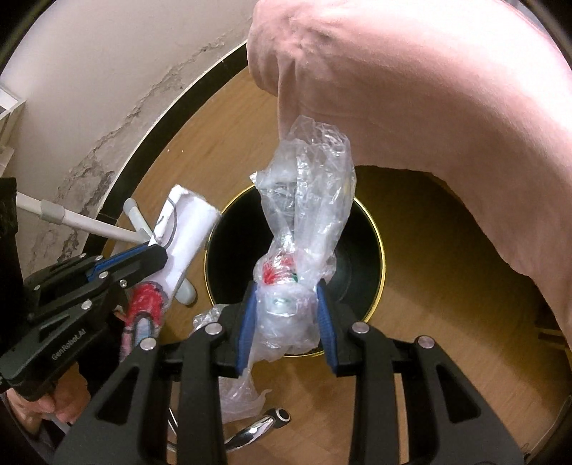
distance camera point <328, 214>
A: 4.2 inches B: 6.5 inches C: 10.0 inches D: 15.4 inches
A: 4.2 inches
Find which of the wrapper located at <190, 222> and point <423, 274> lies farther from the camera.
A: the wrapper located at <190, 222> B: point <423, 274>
B: point <423, 274>
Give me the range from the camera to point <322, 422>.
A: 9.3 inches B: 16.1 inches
B: 16.1 inches
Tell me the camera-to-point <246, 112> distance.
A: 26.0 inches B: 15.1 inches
A: 26.0 inches
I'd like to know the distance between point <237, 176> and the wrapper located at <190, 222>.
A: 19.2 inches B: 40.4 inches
A: 19.2 inches
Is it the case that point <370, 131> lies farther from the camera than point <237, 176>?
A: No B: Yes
A: No
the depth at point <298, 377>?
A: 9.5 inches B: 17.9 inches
B: 17.9 inches
